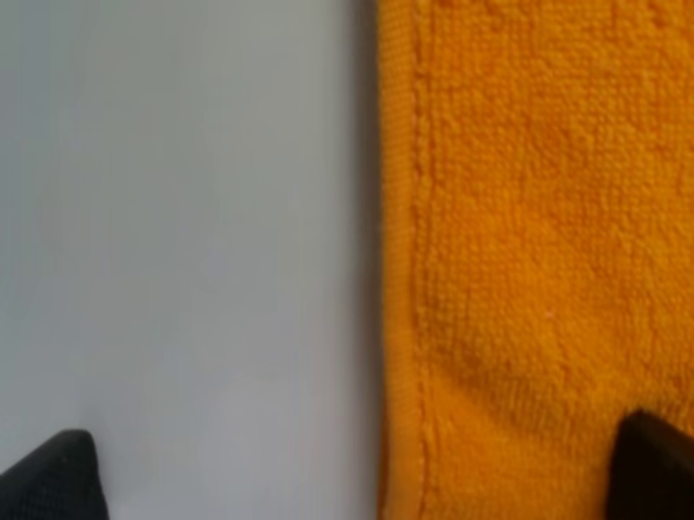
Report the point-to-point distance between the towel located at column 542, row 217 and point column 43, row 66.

The direct distance between the towel located at column 542, row 217 and point column 43, row 66 works out to 0.079m.

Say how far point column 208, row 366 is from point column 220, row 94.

Point column 220, row 94 lies at a distance from point column 208, row 366 of about 0.049m.

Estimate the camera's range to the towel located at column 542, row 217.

Judging by eye, the towel located at column 542, row 217 is 0.102m from the camera.

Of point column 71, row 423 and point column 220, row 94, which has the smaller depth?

When point column 71, row 423 and point column 220, row 94 are compared by distance to the camera, the closer is point column 220, row 94.

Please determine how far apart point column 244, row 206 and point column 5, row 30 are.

The direct distance between point column 244, row 206 and point column 5, row 30 works out to 0.044m.

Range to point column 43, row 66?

The distance from the camera to point column 43, row 66 is 0.101m.

